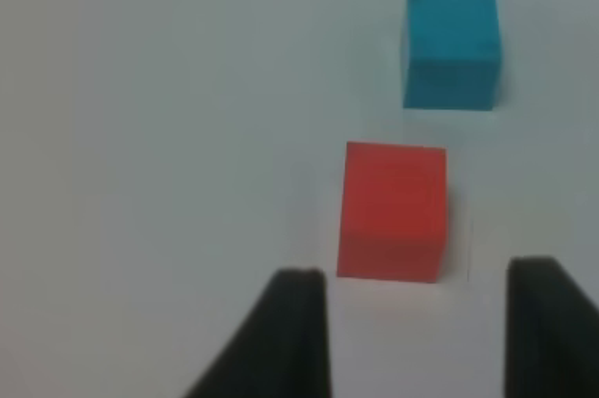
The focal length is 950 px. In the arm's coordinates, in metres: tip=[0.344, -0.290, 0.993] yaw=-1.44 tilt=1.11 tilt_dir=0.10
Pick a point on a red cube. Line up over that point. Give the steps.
Red cube: at (392, 212)
Where the gripper would land: below the picture
Gap right in the picture: about 0.023 m
Gap up in the picture: about 0.139 m
Picture right, in the arm's axes = (cos(yaw), sin(yaw)) = (cos(-1.44), sin(-1.44)) = (0.130, -0.991)
Picture up, in the arm's axes = (-sin(yaw), cos(yaw)) = (0.991, 0.130)
Move = gap right * picture right + gap up * picture up = 0.023 * (0.130, -0.991) + 0.139 * (0.991, 0.130) = (0.141, -0.005) m
Target = tip + move = (0.344, -0.290) + (0.141, -0.005) = (0.485, -0.295) m
Length of the move = sqrt(0.141^2 + (-0.005)^2) = 0.141 m
Lined up already (within 0.02 m)? 0.141 >= 0.02, so no
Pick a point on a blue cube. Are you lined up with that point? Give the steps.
Blue cube: at (452, 47)
Where the gripper would land: below the picture
Gap right in the picture: about 0.051 m
Gap up in the picture: about 0.218 m
Picture right, in the arm's axes = (cos(yaw), sin(yaw)) = (cos(-1.44), sin(-1.44)) = (0.130, -0.991)
Picture up, in the arm's axes = (-sin(yaw), cos(yaw)) = (0.991, 0.130)
Move = gap right * picture right + gap up * picture up = 0.051 * (0.130, -0.991) + 0.218 * (0.991, 0.130) = (0.223, -0.022) m
Target = tip + move = (0.344, -0.290) + (0.223, -0.022) = (0.567, -0.312) m
Length of the move = sqrt(0.223^2 + (-0.022)^2) = 0.224 m
Lined up (within 0.02 m)? 0.224 >= 0.02, so no
